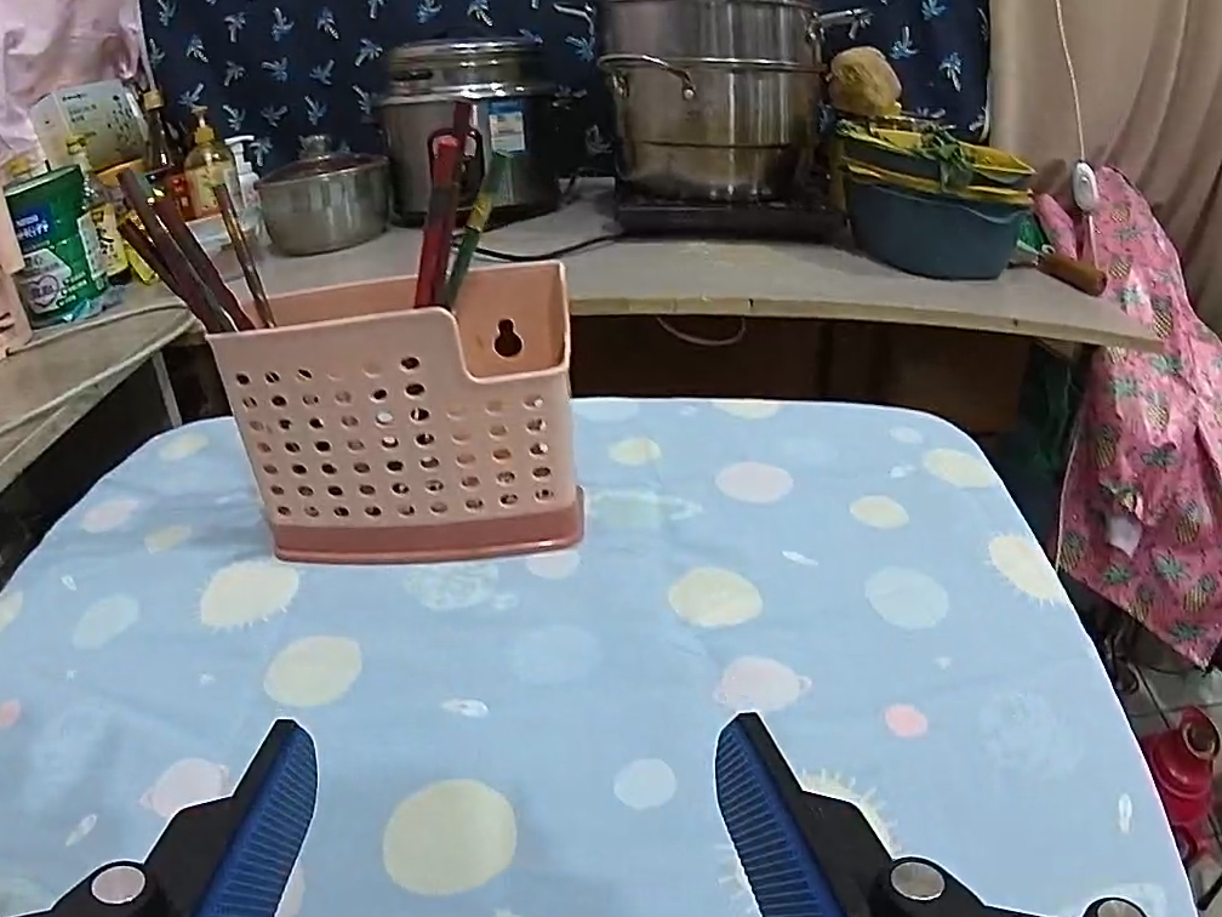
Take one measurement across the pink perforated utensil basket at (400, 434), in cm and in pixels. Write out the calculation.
Real size ≈ 15.9 cm
Edge pixels: (384, 280), (413, 561)
Apparent size = √((413 - 384)² + (561 - 280)²) = 282 px
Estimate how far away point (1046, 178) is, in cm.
84.6
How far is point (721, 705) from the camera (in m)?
0.314
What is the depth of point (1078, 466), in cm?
75.0
